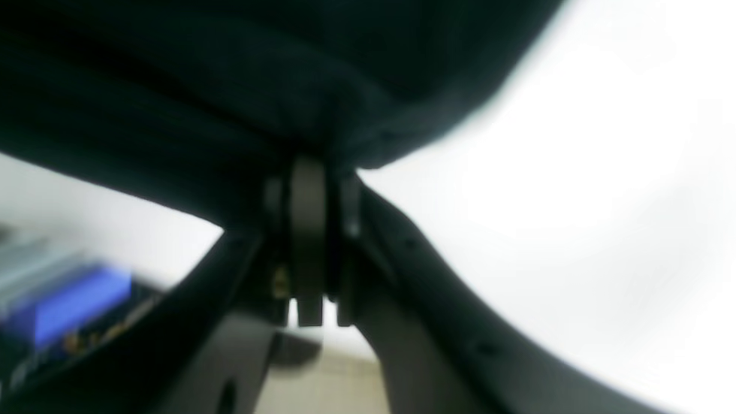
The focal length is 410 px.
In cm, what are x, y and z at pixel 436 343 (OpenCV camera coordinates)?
(1.0, 2.0, 6.1)

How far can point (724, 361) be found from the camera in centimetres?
21.6

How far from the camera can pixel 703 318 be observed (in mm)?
211

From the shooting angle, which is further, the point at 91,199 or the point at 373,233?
the point at 91,199

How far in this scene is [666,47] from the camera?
0.608 ft

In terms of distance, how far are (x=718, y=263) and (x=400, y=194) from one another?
149 millimetres

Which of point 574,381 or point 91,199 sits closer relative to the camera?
point 574,381

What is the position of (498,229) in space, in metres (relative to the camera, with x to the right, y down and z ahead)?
(0.061, 0.011, 0.203)

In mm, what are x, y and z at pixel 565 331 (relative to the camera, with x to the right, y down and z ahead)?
(96, 61, 213)

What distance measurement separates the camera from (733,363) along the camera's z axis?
0.22m

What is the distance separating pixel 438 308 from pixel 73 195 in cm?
21.3

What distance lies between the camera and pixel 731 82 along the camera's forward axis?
18.8 cm

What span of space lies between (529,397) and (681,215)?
194 millimetres

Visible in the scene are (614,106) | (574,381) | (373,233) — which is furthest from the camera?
(614,106)

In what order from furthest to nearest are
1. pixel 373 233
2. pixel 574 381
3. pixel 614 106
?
1. pixel 614 106
2. pixel 373 233
3. pixel 574 381

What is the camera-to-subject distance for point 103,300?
41.5 cm

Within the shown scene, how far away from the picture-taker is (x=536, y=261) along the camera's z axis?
206mm

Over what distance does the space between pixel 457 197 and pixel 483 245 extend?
0.03 meters

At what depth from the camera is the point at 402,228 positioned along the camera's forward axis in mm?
90

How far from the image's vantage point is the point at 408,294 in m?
0.07

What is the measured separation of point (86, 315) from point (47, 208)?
256mm

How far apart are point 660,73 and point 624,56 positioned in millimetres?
17
